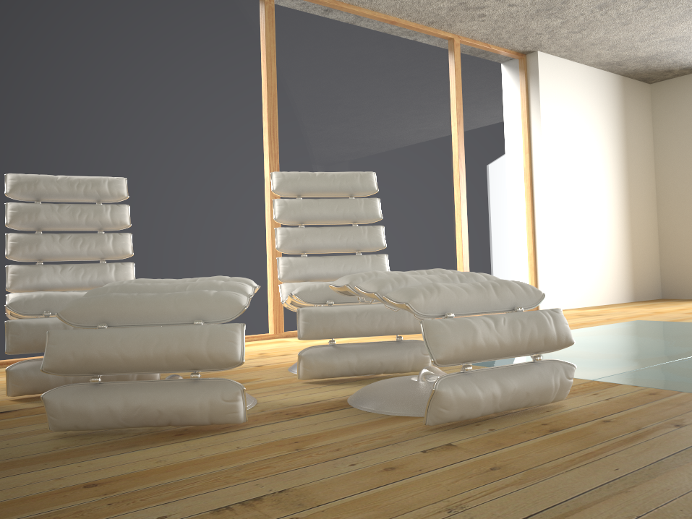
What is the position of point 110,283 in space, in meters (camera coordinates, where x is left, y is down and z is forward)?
(0.83, 0.09, 2.26)

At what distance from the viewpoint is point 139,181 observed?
380 cm

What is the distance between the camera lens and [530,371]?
191 cm

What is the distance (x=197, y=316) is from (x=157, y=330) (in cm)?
14

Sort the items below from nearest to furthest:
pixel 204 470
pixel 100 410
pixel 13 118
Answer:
pixel 204 470 < pixel 100 410 < pixel 13 118

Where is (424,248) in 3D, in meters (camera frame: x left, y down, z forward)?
(-0.64, -0.09, 5.22)

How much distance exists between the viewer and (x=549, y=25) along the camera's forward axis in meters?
5.37

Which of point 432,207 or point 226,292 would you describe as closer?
point 226,292

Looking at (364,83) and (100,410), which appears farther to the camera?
(364,83)

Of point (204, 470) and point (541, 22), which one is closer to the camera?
point (204, 470)

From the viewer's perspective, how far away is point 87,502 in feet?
4.21

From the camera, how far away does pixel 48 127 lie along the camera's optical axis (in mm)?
3497

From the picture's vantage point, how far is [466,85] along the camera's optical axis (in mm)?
5601

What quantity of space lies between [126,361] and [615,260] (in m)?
5.98

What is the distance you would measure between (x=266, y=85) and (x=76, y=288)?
6.54 feet

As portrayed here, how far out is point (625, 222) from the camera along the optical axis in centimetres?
684

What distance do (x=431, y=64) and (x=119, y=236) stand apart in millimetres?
3220

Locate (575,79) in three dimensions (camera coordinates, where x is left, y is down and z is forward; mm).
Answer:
(-2289, -1795, 6367)

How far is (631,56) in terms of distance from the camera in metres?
6.28

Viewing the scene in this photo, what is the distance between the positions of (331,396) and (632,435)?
100 cm

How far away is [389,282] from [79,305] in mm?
937

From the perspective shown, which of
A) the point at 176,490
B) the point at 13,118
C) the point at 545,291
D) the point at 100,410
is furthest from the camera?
the point at 545,291

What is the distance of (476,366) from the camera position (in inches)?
112
